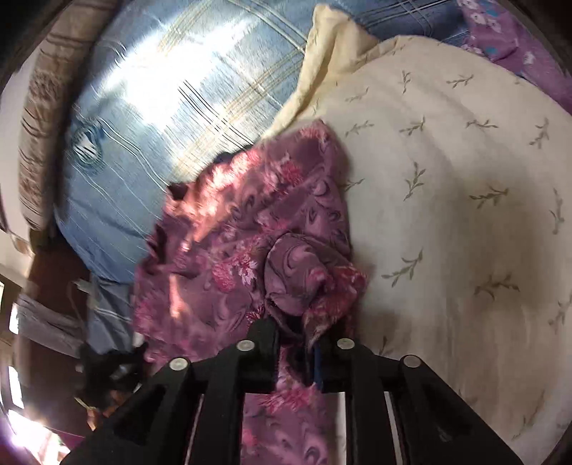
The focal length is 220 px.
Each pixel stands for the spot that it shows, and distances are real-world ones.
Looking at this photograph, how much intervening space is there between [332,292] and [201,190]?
26.5 centimetres

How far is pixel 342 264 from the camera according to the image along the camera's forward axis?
4.88 inches

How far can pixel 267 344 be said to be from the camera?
8.5 centimetres

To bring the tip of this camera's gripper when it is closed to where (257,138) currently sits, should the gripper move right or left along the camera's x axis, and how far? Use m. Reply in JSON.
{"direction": "left", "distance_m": 0.042}

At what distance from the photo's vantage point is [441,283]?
99mm

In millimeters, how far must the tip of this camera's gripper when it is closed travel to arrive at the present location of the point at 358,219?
75

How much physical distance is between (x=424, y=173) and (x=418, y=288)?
0.07m

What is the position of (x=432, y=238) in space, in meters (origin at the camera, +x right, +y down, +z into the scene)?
(0.085, -0.003, 0.108)

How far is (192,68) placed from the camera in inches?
8.09

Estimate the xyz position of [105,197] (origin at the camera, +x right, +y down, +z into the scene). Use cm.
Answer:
(-40.5, -10.5, 35.8)

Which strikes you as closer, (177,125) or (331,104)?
(331,104)

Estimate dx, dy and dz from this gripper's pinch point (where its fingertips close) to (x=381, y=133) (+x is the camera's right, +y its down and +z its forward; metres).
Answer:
(0.076, -0.125, 0.020)

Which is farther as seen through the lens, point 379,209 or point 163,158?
point 163,158

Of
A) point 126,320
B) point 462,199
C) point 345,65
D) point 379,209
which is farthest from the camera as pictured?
point 126,320

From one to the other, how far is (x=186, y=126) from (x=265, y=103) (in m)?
0.12

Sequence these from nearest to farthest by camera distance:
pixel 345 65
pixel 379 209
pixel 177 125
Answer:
pixel 379 209
pixel 345 65
pixel 177 125

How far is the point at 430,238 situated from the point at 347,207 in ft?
0.22

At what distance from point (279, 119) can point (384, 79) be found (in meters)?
0.15

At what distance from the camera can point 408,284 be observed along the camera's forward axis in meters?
0.11

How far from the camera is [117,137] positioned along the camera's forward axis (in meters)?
0.27

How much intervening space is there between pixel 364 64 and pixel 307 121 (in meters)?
0.10

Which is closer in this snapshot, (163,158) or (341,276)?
(341,276)

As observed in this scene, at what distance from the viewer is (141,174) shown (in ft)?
1.07

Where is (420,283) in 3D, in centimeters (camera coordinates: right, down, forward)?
(7.6, 2.3, 10.8)

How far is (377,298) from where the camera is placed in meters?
0.12

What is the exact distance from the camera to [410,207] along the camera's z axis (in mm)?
122

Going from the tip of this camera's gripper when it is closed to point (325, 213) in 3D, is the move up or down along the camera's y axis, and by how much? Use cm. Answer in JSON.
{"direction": "up", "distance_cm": 5.8}
